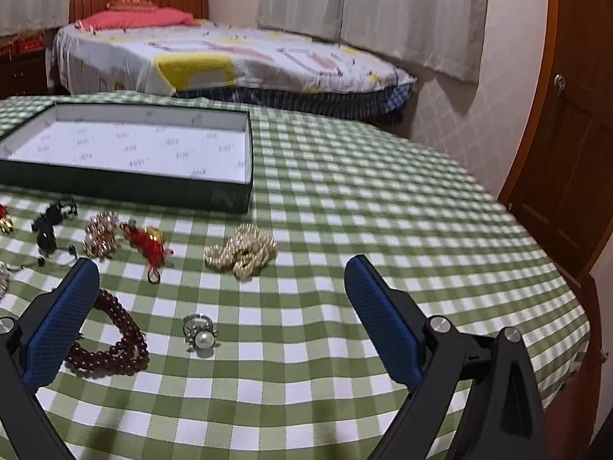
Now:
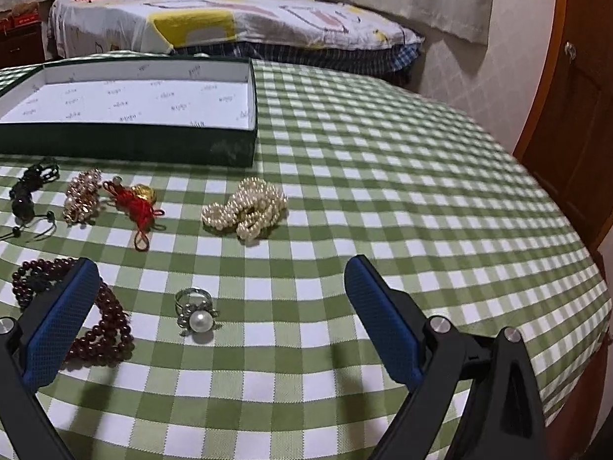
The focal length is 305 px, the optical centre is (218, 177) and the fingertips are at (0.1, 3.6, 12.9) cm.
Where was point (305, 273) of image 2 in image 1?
[289, 305]
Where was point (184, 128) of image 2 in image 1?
[188, 180]
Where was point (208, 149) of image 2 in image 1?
[209, 197]
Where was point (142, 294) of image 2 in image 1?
[155, 318]
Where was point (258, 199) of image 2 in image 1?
[252, 242]
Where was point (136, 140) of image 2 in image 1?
[146, 186]
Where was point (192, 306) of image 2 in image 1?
[198, 327]
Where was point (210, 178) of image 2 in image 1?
[211, 223]
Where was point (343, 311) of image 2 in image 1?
[320, 334]
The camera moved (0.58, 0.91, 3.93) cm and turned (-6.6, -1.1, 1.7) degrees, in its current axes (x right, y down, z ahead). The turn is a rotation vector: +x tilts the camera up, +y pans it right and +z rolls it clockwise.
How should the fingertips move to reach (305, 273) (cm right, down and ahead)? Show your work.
Same point in image 1: (289, 305)
Lens distortion: too large to triangulate
Depth ≈ 16.4 cm
Right of the camera ≈ 5.0 cm
Down from the camera ≈ 5.6 cm
From the fingertips = (right, down, depth) − fingertips = (5.0, 5.6, 16.4) − (0.1, 3.6, 12.9) = (4.9, 2.0, 3.5) cm
Between the fingers? no
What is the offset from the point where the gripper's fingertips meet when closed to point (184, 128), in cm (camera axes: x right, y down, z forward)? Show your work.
Same point in image 1: (188, 180)
Lens distortion: small
With the camera's turn undone = (188, 180) rotated by (6.6, 1.1, -1.7) degrees = (193, 146)
Disparity in y = 146 − 128 = 18 px
Pixels from centre = 146 − 177 = -31 px
Depth = (focal length × move down − pixels from centre × move ahead) / disparity = (305 × 0.91 − (-31) × 3.93) / 18 = (277.55 − (-121.83)) / 18 = 399.38 / 18 = 22.2 cm
Right of the camera = (x − centre x) × depth / focal length = (184 − 218) × 22.2 / 305 = -2.5 cm
Down from the camera = (y − centre y) × depth / focal length = (128 − 177) × 22.2 / 305 = -3.6 cm
From the fingertips = (right, down, depth) − fingertips = (-2.5, -3.6, 22.2) − (0.1, 3.6, 12.9) = (-2.6, -7.2, 9.3) cm
Between the fingers? no
